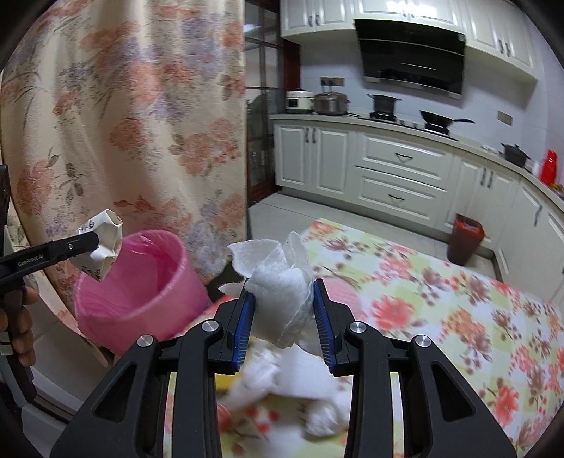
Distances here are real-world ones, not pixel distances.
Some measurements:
What's the as-the-crow-flies distance from point 156,183 to point 173,315? Tell me briefly.
Answer: approx 27 centimetres
Ranking point 149,307 and point 288,116 by distance from the camera, which comes out farther? Answer in a sentence.
Answer: I'd go with point 288,116.
Where along the depth axis is point 332,159, counting from the camera? Answer in a sentence.
Answer: I'd estimate 164 centimetres.
What's the camera's distance to point 300,66? Answer in a sentence.
Answer: I'd estimate 182 centimetres.
Can you tell me which is farther away, point 156,183 or point 173,315? Tell me briefly.
Answer: Point 156,183, I'd say.
Camera distance of point 385,165? Tell me briefly.
Answer: 141 centimetres, roughly.
Give an estimate of the distance between point 288,116 and point 385,165. Tell me briefly.
Answer: Straight line: 90 centimetres.
